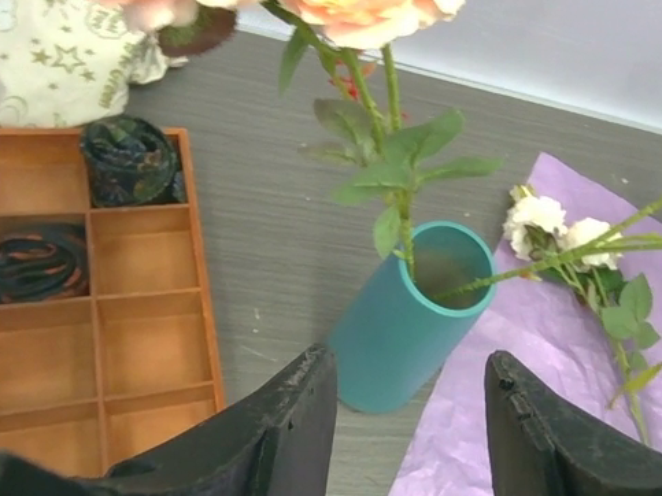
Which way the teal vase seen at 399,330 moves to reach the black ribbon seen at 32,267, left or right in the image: left.
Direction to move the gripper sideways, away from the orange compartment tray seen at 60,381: right.
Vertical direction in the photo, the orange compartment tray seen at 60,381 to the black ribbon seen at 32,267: up.
